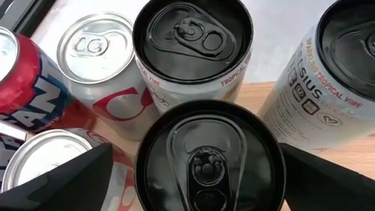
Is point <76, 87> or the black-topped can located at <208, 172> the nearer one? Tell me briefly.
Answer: The black-topped can located at <208, 172>.
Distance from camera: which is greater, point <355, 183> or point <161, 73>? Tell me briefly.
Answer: Point <161, 73>, by depth.
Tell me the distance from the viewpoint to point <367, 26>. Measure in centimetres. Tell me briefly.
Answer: Roughly 10.9 centimeters from the viewpoint.
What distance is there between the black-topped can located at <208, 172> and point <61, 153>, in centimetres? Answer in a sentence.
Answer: My estimate is 8.6 centimeters.
